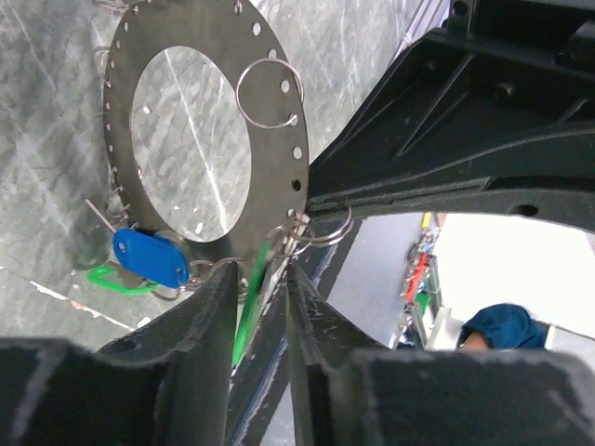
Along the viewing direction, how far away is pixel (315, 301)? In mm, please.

104 millimetres.

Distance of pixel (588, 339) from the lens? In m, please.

2.459 metres.

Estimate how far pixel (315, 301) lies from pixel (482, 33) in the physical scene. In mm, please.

121 millimetres.

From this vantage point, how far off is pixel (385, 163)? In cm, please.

14.4 centimetres.

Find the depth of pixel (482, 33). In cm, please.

15.2 centimetres.

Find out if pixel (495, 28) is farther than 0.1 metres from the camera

Yep.

